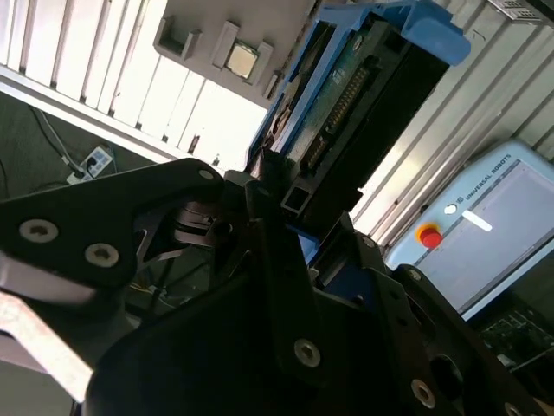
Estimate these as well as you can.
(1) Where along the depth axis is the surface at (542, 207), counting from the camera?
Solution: The surface at (542, 207) sits about 0.511 m away.
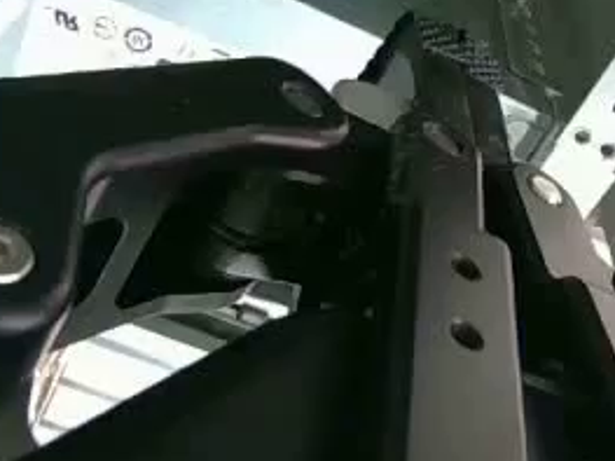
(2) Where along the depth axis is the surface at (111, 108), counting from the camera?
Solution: The surface at (111, 108) sits about 0.096 m away.
